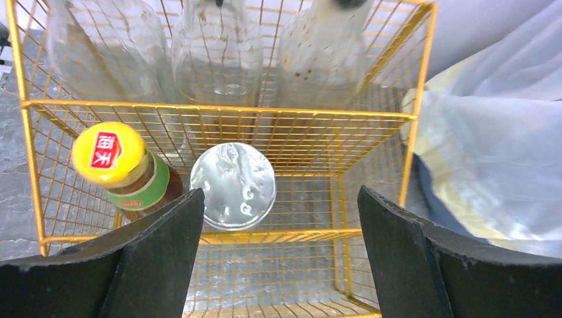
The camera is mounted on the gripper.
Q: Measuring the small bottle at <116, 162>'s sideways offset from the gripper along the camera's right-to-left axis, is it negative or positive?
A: positive
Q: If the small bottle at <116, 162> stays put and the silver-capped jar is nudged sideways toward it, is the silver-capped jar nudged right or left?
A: left
